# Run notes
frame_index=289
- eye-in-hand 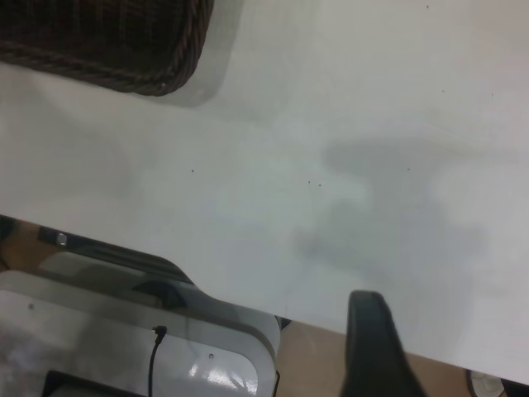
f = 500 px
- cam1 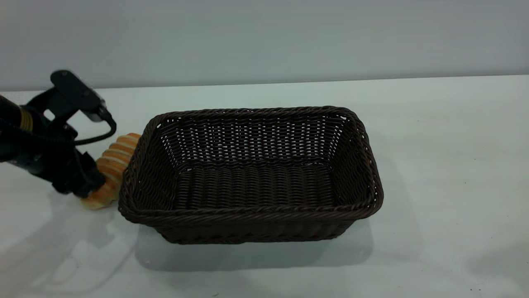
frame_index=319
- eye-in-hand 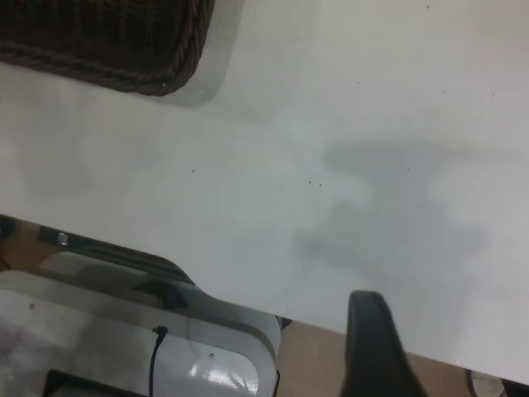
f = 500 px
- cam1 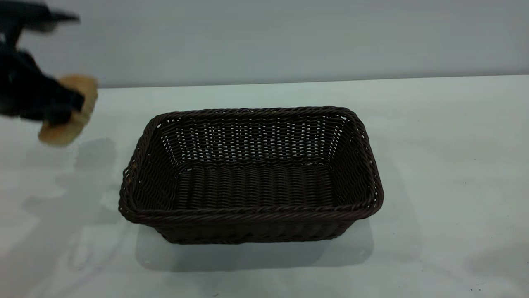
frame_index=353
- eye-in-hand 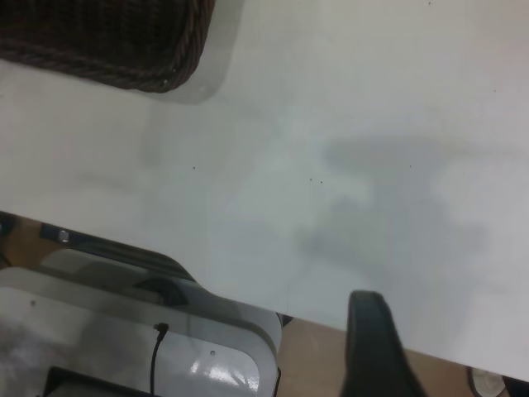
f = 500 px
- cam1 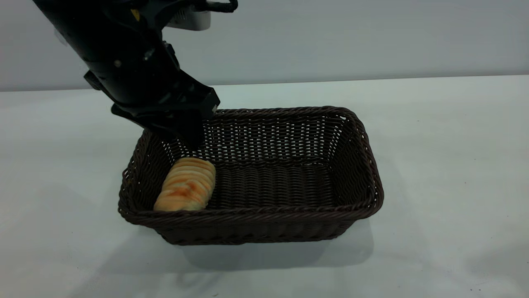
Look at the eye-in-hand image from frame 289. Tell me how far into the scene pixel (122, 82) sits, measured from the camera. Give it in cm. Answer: The camera sees pixel (122, 82) at a depth of 36.5 cm.
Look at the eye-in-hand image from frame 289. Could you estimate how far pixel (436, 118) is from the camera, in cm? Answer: The estimated depth of pixel (436, 118) from the camera is 43.8 cm.
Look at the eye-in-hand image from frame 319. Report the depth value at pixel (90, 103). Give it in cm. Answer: The camera sees pixel (90, 103) at a depth of 46.7 cm.
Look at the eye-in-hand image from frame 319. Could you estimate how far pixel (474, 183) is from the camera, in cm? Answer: The image puts pixel (474, 183) at a depth of 44.0 cm.
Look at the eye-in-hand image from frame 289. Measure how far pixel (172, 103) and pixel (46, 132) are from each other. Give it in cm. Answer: The actual distance between pixel (172, 103) and pixel (46, 132) is close to 12.3 cm.
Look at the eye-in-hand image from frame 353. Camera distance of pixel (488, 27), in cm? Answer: Pixel (488, 27) has a depth from the camera of 42.7 cm.
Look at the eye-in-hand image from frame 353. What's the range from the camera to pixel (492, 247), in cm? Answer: The distance between the lens and pixel (492, 247) is 44.3 cm.
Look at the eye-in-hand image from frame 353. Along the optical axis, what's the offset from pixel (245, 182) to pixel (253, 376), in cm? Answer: Taking pixel (245, 182) as the reference, pixel (253, 376) is farther away by 35.7 cm.
